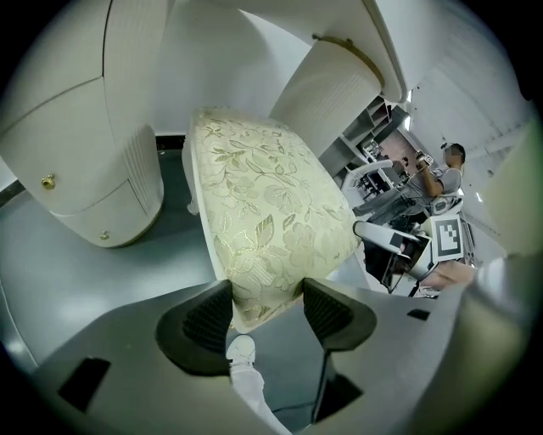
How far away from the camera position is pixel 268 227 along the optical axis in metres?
0.113

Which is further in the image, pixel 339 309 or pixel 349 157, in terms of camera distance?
pixel 349 157

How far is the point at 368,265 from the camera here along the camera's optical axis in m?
0.184

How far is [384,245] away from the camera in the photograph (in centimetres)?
14.7

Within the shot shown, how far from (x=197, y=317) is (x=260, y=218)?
0.279 feet

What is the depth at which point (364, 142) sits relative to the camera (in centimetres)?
132.7

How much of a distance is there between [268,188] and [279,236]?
0.162 ft

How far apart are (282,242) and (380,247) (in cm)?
15.9

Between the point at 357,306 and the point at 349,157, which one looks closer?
the point at 357,306

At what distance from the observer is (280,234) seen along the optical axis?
0.114m

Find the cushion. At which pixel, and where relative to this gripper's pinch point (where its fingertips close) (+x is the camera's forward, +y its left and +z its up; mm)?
(263, 221), offset (3, 15, 50)

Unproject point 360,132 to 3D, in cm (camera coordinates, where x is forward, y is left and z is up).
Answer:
(113.1, -101.9, 97.2)

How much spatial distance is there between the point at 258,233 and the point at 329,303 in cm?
7.4

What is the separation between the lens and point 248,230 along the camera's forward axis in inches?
4.21

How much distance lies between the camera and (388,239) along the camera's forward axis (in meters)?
0.147

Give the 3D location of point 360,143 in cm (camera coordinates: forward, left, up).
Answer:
(134.6, -117.4, 98.5)

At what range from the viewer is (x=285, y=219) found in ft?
0.395
